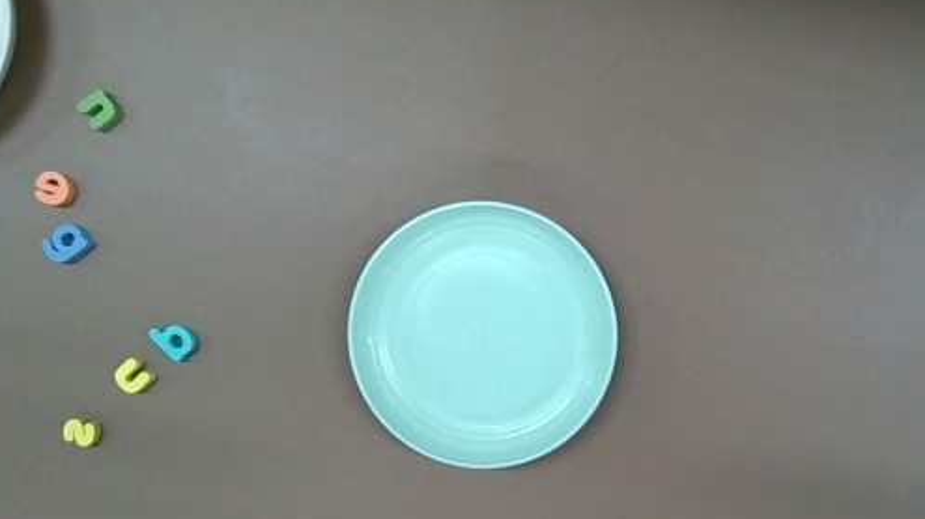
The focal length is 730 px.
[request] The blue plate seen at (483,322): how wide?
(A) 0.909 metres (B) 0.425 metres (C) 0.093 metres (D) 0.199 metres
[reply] (D) 0.199 metres
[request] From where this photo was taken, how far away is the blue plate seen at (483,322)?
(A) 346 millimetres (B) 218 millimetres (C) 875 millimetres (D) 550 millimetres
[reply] (D) 550 millimetres
